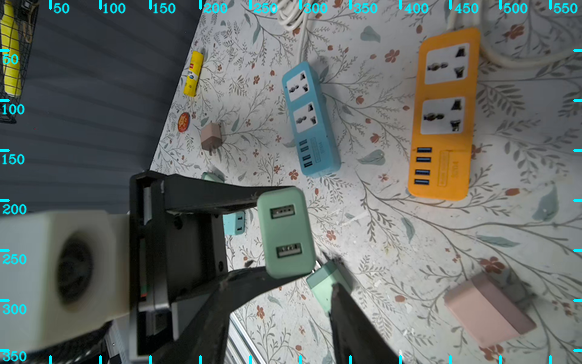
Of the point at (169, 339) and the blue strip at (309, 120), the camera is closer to the point at (169, 339).
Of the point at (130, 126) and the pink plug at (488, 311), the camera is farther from the point at (130, 126).
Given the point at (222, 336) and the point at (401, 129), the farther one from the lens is the point at (401, 129).
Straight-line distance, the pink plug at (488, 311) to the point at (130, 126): 76.5 cm.
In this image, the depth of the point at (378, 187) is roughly 26.1 cm.
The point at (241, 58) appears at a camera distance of 42.8 cm.
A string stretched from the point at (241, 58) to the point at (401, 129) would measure 34.1 cm.
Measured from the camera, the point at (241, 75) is 42.3 cm away.
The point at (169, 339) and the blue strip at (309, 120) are 26.1 cm apart.
